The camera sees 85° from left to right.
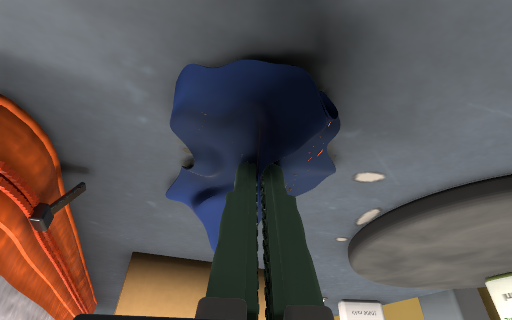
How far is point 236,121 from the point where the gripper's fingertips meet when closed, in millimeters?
41

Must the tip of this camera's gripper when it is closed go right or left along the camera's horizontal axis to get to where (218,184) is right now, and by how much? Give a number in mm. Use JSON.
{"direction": "left", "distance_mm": 27}

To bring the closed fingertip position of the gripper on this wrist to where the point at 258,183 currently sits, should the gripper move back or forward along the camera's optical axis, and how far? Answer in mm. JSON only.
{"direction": "back", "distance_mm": 20}

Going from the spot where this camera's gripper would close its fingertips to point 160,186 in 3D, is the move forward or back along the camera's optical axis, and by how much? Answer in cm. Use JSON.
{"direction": "forward", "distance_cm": 2.8}

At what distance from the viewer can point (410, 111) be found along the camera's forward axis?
0.441 ft

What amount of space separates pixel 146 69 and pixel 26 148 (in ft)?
0.253

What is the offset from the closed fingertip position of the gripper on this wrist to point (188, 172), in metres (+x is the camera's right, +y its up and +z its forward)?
(-0.045, 0.002, 0.010)

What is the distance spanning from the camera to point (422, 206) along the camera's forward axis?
192mm

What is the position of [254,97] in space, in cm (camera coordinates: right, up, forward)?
(-0.1, 2.6, 11.7)

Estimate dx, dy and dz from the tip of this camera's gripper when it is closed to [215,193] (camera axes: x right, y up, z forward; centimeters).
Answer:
(-2.8, -1.2, 1.5)

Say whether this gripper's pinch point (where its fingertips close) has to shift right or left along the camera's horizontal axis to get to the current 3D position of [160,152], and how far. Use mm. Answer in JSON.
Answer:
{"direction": "left", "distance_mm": 59}

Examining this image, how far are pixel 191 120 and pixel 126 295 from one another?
0.234 m

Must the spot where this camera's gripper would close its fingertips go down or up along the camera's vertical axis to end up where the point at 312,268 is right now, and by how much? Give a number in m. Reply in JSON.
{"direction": "down", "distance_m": 0.024}

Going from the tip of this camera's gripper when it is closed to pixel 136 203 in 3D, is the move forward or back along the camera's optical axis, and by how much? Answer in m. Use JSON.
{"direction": "forward", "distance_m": 0.050}

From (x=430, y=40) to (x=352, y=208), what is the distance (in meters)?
0.137

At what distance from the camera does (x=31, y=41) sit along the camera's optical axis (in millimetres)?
111

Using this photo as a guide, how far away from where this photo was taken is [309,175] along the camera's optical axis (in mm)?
176

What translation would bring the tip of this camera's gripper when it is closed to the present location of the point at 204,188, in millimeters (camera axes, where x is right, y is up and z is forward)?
(-37, -10, 24)

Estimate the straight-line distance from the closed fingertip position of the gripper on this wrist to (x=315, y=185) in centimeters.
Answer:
4.2

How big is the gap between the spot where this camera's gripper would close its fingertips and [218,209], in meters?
0.039
